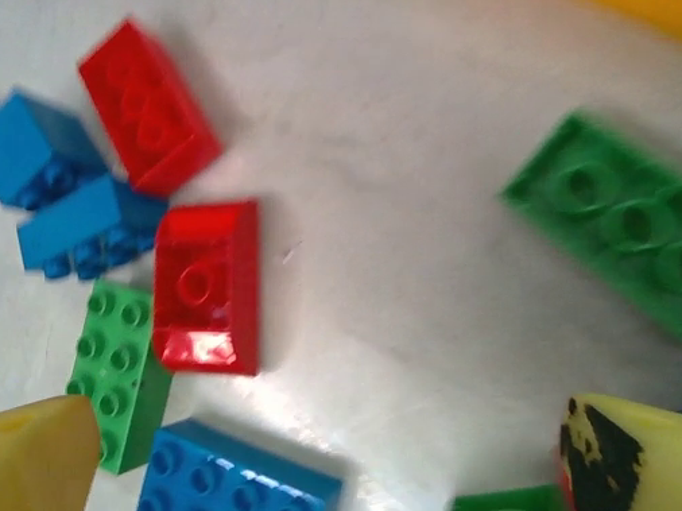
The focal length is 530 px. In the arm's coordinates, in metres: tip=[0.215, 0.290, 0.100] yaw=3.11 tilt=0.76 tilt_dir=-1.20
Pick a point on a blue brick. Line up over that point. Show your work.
Blue brick: at (213, 490)
Going straight down, the gripper lands at: (418, 386)
Offset right in the picture ≈ -0.064 m
Offset up in the picture ≈ -0.032 m
Picture right, in the arm's axes = (cos(yaw), sin(yaw)) = (cos(3.11), sin(3.11)) = (-1.000, 0.032)
Picture up, in the arm's axes = (-sin(yaw), cos(yaw)) = (-0.032, -1.000)
Move = offset right · picture right + offset up · picture up = -0.064 · (-1.000, 0.032) + (-0.032) · (-0.032, -1.000) = (0.065, 0.030) m
Goal = tip + move = (0.215, 0.290) + (0.065, 0.030) = (0.280, 0.320) m
Distance to move = √(0.065² + 0.030²) = 0.072 m
Already lined up (within 0.02 m)? 0.072 ≥ 0.02, so no
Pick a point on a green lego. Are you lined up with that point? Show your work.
Green lego: at (674, 248)
Going straight down, the gripper lands at: (418, 386)
Offset right in the picture ≈ 0.070 m
Offset up in the picture ≈ 0.036 m
Picture right, in the arm's axes = (cos(yaw), sin(yaw)) = (cos(3.11), sin(3.11)) = (-1.000, 0.032)
Picture up, in the arm's axes = (-sin(yaw), cos(yaw)) = (-0.032, -1.000)
Move = offset right · picture right + offset up · picture up = 0.070 · (-1.000, 0.032) + 0.036 · (-0.032, -1.000) = (-0.071, -0.034) m
Goal = tip + move = (0.215, 0.290) + (-0.071, -0.034) = (0.144, 0.256) m
Distance to move = √((-0.071)² + (-0.034)²) = 0.079 m
Lined up (within 0.02 m)? 0.079 ≥ 0.02, so no
